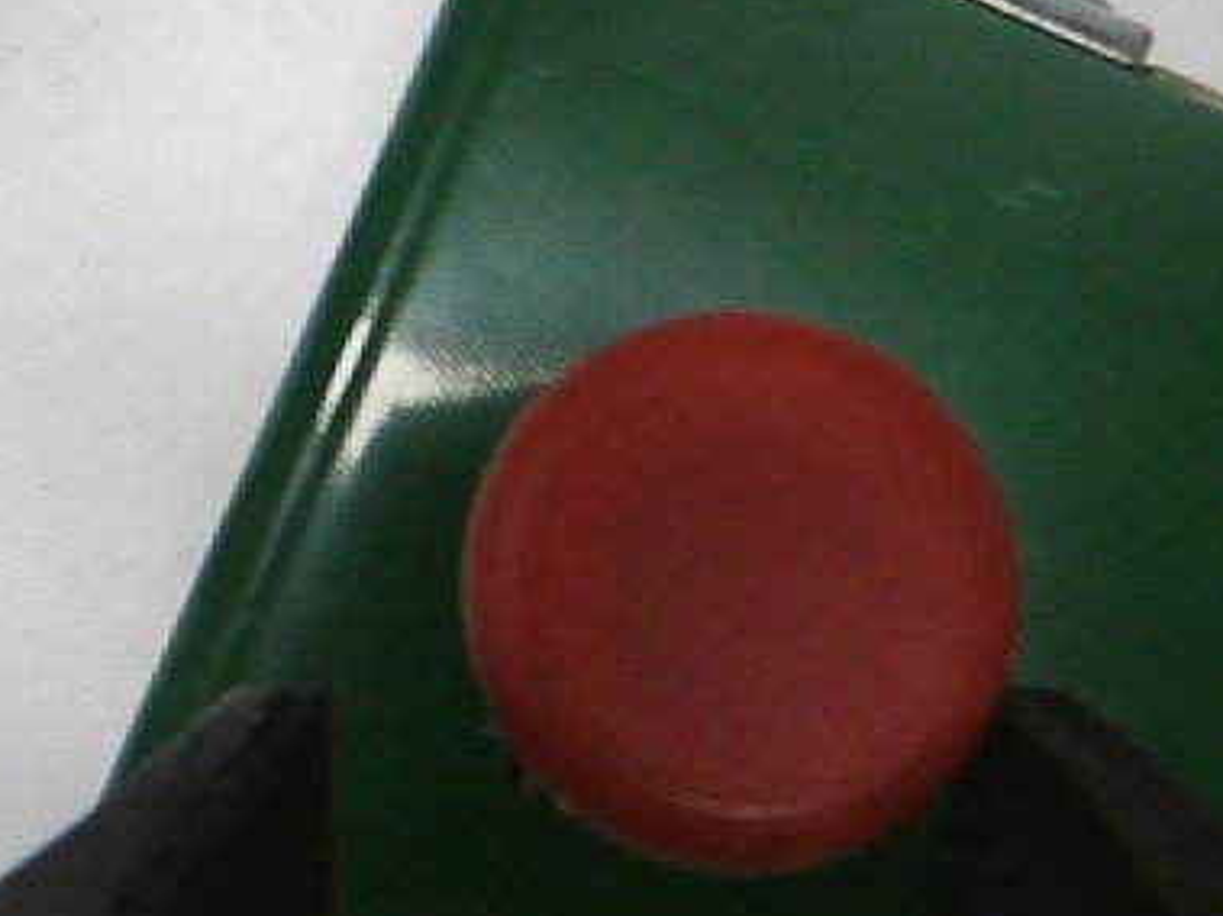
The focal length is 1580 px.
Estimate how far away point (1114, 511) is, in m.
0.187
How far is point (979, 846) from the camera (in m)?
0.120
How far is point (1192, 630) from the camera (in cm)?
18.7
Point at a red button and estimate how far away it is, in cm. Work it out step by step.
Pixel: (740, 562)
Edges: (740, 314), (740, 869)
Apparent span = 869 - 314 = 555 px
Real span ≈ 3.9 cm
Depth = focal length · real span / apparent span = 1580 · 3.9 / 555 = 11.1 cm
